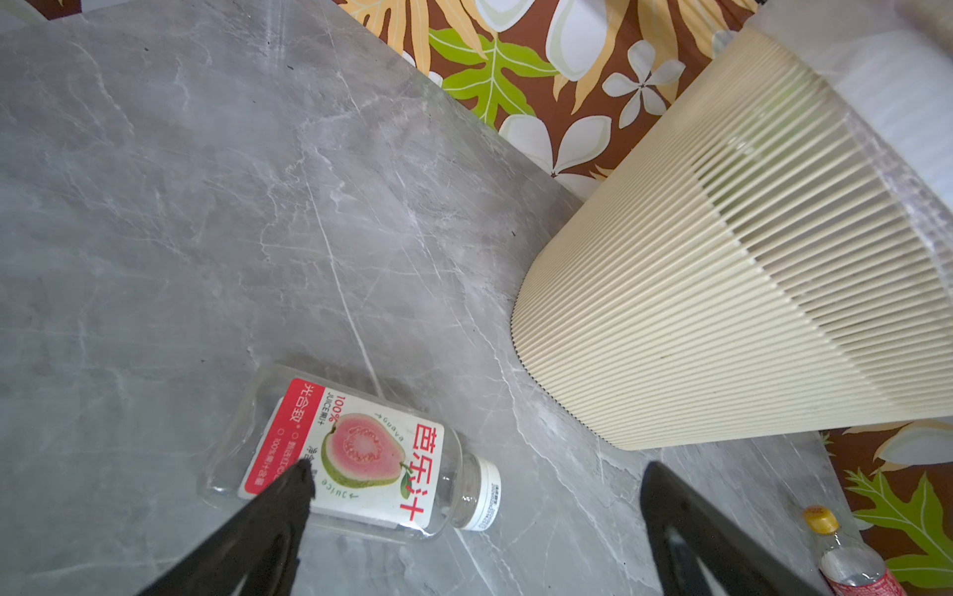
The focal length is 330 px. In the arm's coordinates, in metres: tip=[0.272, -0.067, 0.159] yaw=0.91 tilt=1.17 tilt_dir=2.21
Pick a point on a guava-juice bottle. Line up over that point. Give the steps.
Guava-juice bottle: pixel (398, 481)
Going straight down, the gripper lands at: (365, 511)
Error right in the picture ≈ 0.015 m
Error up in the picture ≈ 0.014 m
Picture right, in the arm's axes = (cos(yaw), sin(yaw)) = (cos(0.91), sin(0.91)) = (0.614, 0.790)
Picture up, in the arm's axes = (-sin(yaw), cos(yaw)) = (-0.790, 0.614)
Move = error right * picture right + error up * picture up = 0.015 * (0.614, 0.790) + 0.014 * (-0.790, 0.614) = (-0.002, 0.020) m
New position = tip + move = (0.272, -0.067) + (-0.002, 0.020) = (0.270, -0.047) m
Distance to move = sqrt((-0.002)^2 + 0.020^2) = 0.02010 m
Lined up before the move (within 0.02 m)? 0.02010 >= 0.02, so no
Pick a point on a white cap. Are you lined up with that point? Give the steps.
White cap: pixel (488, 499)
Going straight down, the gripper lands at: (365, 511)
Error right in the picture ≈ 0.074 m
Error up in the picture ≈ 0.008 m
Picture right, in the arm's axes = (cos(yaw), sin(yaw)) = (cos(0.91), sin(0.91)) = (0.614, 0.790)
Picture up, in the arm's axes = (-sin(yaw), cos(yaw)) = (-0.790, 0.614)
Move = error right * picture right + error up * picture up = 0.074 * (0.614, 0.790) + 0.008 * (-0.790, 0.614) = (0.039, 0.063) m
New position = tip + move = (0.272, -0.067) + (0.039, 0.063) = (0.311, -0.004) m
Distance to move = sqrt(0.039^2 + 0.063^2) = 0.074 m
Lined up (within 0.02 m)? 0.074 >= 0.02, so no
